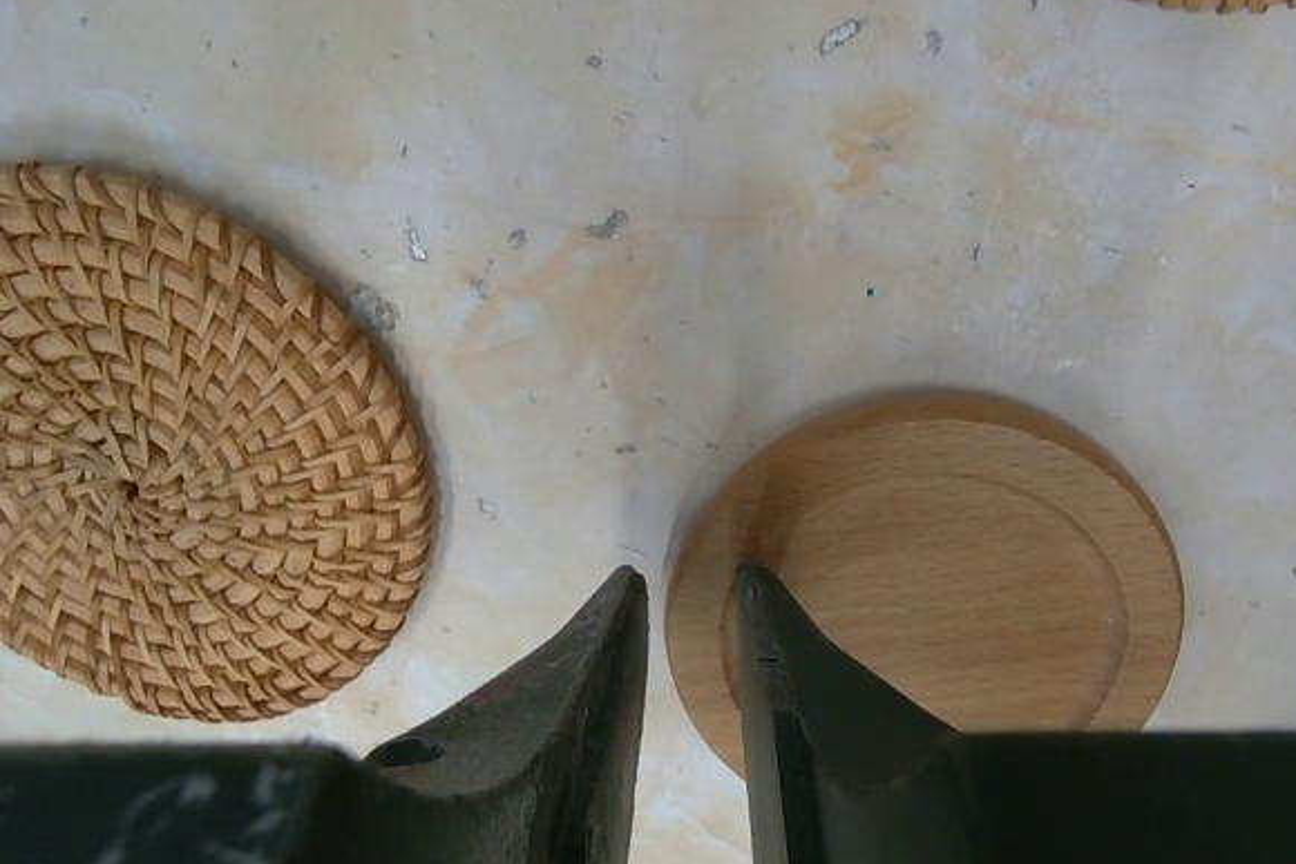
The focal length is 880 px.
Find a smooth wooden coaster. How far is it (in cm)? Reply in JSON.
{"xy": [961, 536], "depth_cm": 14.6}
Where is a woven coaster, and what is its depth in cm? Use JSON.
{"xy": [215, 501], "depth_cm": 15.5}
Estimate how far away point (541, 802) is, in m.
0.060
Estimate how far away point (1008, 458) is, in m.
0.139
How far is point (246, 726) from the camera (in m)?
0.184
